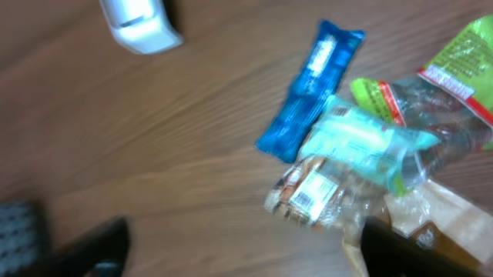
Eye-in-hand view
* **gripper-frame in-plane fingertip move to the blue packet at (336, 43) (cm; positive means right and up):** (11, 5)
* **the teal packet at (351, 138) lateral offset from jaws (cm; count right as positive):** 12
* **end effector to the blue packet at (336, 43) axial (cm):** 26
* **TCP to the teal packet at (351, 138) along tool axis (cm):** 18
